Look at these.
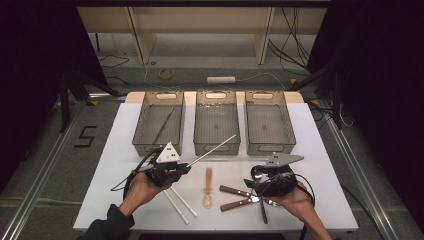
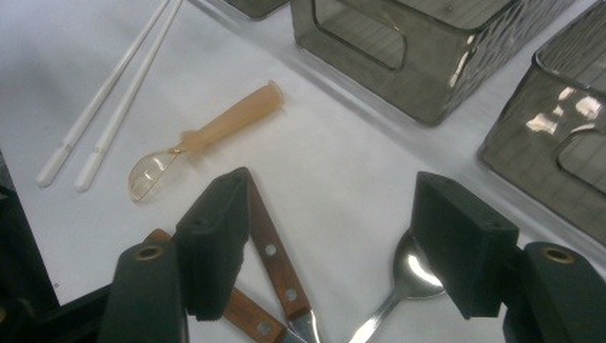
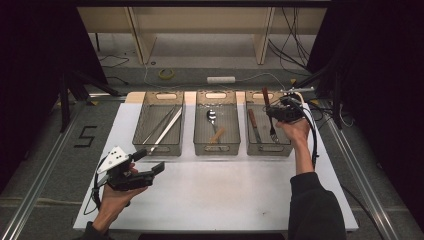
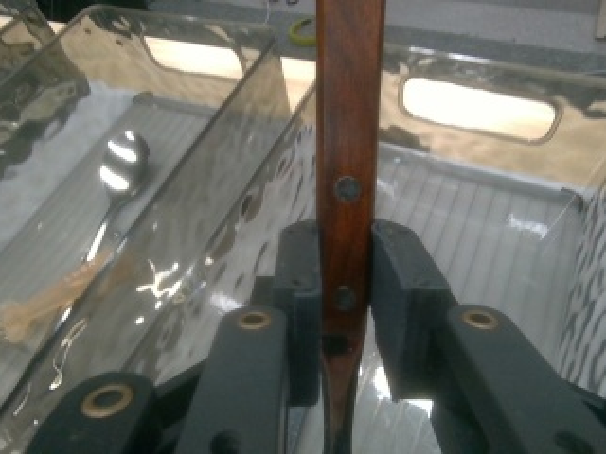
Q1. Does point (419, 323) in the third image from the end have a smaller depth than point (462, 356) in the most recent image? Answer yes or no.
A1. no

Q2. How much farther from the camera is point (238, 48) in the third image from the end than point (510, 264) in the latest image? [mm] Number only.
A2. 61

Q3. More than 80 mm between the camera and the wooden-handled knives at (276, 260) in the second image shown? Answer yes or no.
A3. yes

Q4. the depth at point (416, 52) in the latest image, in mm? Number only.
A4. 219

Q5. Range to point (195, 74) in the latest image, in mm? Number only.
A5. 309

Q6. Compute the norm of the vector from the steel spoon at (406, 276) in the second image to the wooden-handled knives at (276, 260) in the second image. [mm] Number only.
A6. 70

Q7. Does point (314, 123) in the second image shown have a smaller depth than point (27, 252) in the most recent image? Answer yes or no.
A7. yes

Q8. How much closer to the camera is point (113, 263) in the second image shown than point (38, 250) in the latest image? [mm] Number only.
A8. 90

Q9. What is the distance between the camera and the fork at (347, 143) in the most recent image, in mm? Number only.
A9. 82

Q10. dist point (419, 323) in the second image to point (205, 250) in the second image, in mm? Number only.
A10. 134

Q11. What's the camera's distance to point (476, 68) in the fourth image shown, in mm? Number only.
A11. 211

